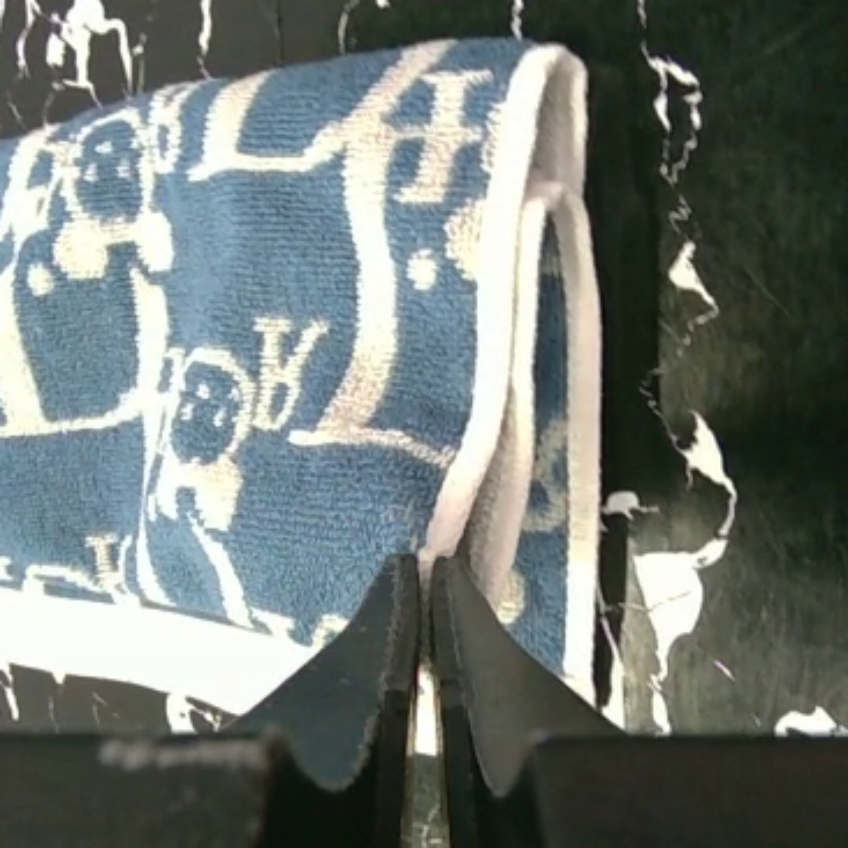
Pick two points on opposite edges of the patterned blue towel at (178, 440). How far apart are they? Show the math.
Physical span ~ 15.5 cm
Endpoints: (177, 687), (180, 86)
Span in pixels = sqrt((180 - 177)**2 + (687 - 86)**2) = 601 px
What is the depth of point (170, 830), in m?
0.038
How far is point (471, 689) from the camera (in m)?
0.091
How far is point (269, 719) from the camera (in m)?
0.083
